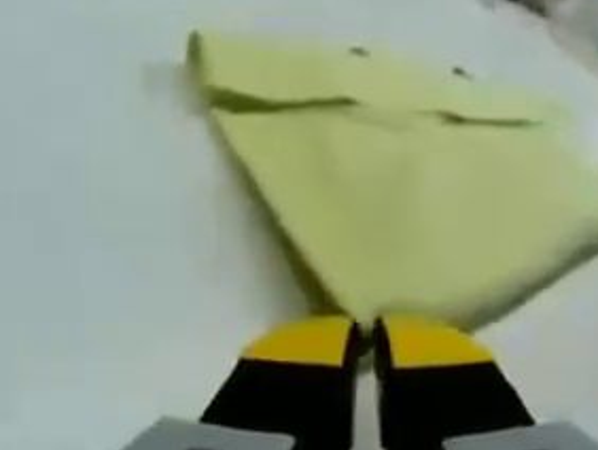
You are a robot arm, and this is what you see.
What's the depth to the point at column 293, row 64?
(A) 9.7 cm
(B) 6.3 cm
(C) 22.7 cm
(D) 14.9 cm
(C)

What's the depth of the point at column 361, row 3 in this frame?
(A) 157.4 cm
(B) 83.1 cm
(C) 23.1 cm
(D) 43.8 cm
(D)

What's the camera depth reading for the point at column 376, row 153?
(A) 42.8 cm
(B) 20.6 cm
(B)

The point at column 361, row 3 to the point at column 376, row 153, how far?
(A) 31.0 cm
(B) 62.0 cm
(A)

